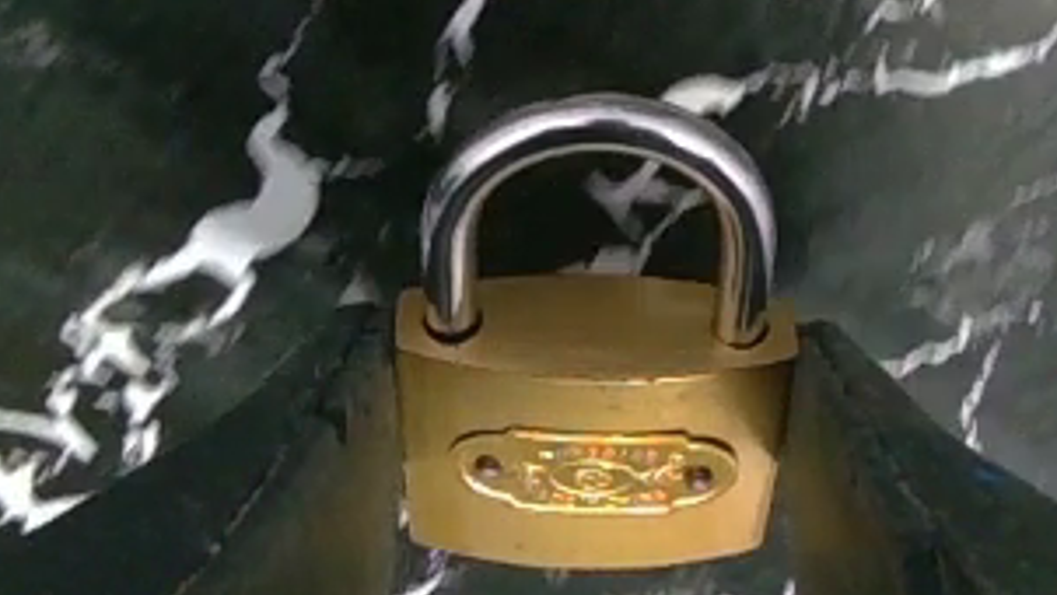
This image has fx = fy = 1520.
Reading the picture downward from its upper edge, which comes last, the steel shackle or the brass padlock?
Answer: the brass padlock
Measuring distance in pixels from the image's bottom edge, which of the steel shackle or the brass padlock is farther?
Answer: the steel shackle
